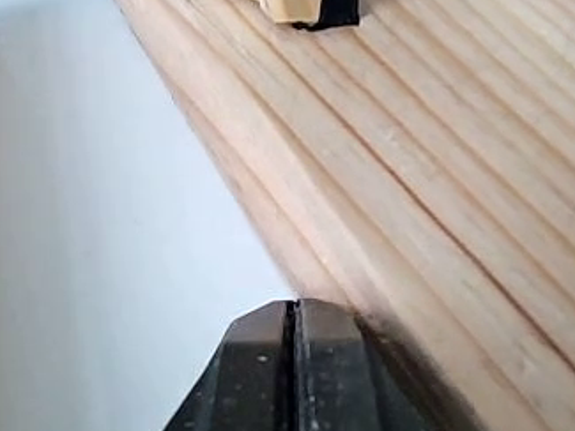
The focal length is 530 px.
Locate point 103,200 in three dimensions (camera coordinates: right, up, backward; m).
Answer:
(-0.039, 0.003, -0.115)

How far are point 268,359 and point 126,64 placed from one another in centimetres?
10.0

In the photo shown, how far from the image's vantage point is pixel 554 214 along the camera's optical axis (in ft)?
0.305

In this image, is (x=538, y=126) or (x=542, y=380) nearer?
(x=542, y=380)

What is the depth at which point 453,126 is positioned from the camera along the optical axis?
10.5 cm

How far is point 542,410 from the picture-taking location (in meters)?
0.072

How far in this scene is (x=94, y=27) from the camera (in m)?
0.155

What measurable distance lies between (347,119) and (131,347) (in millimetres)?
58

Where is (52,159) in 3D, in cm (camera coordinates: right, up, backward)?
(-5.3, 1.2, -12.2)

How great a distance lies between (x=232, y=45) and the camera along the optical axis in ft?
0.382

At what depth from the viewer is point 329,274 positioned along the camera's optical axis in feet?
0.310

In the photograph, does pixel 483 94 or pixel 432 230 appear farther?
pixel 483 94

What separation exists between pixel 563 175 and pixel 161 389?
0.264 feet

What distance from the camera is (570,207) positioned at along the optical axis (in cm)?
9.4

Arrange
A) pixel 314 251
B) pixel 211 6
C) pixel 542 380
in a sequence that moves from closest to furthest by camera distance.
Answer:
pixel 542 380
pixel 314 251
pixel 211 6

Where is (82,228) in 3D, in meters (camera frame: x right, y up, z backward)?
(-0.042, -0.003, -0.110)

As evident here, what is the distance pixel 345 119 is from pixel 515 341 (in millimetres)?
50

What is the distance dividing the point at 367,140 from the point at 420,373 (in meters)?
0.044

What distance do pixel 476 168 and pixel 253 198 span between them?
1.71 inches

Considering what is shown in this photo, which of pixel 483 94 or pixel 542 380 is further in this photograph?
pixel 483 94

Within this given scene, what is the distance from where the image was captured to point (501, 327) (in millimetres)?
79

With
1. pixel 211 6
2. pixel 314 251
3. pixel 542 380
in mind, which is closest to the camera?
pixel 542 380

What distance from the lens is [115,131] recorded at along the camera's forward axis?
129 millimetres
